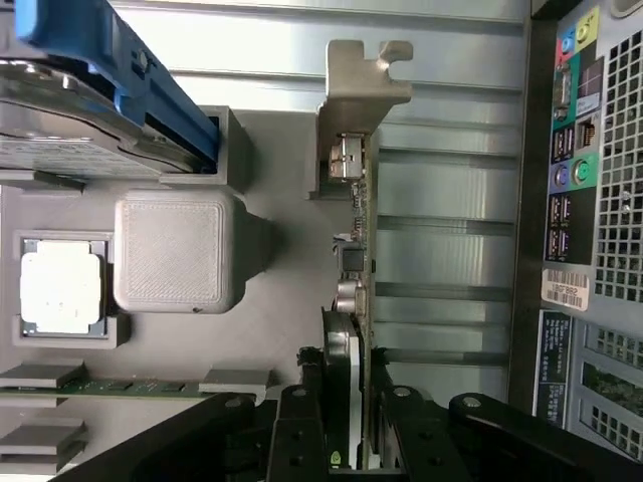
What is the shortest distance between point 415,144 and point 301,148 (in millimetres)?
67

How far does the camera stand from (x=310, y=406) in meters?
0.10

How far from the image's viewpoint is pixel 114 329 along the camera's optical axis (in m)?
0.22

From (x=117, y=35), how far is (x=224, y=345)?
0.584 feet

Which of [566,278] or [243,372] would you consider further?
[243,372]

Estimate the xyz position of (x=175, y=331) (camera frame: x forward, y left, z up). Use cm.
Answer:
(23.0, 8.5, -5.0)

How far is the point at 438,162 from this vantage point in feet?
0.77

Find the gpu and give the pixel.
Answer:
(364, 232)

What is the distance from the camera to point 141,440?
84 millimetres

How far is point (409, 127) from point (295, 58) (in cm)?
7.8

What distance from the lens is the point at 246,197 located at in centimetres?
23.0

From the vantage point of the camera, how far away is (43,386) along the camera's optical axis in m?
0.21

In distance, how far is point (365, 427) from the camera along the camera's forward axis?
12.5cm

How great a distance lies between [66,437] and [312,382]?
0.598ft

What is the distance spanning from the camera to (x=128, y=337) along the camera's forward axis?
8.97 inches

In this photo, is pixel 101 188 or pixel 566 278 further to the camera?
pixel 101 188

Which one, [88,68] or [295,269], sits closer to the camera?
[88,68]

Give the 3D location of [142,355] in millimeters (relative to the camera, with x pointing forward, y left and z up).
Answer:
(230, 104, -64)
